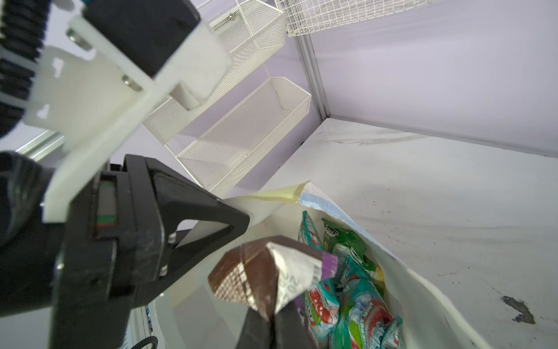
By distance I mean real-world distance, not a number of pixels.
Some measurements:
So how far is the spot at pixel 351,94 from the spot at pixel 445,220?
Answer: 0.407 m
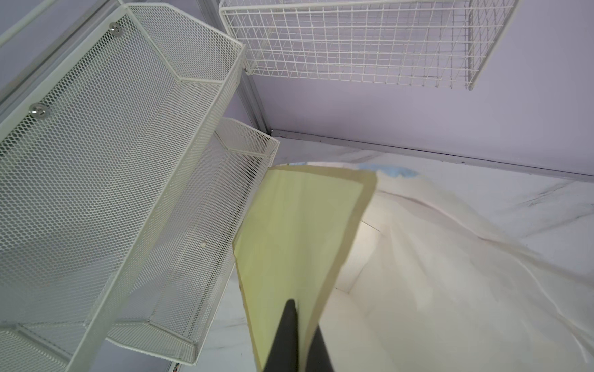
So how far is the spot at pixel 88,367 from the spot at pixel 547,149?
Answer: 0.756 m
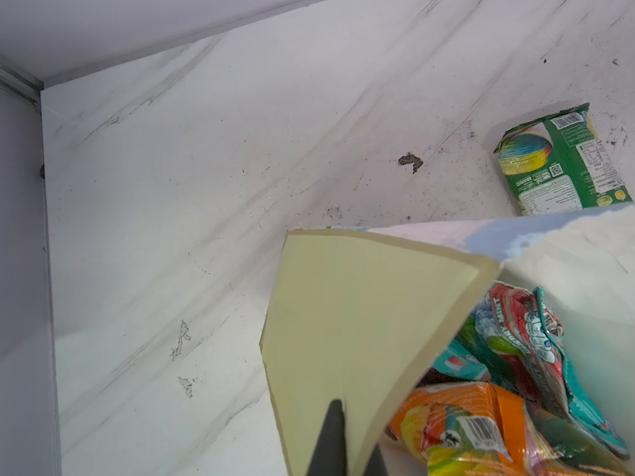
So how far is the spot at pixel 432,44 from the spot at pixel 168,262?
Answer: 0.470 m
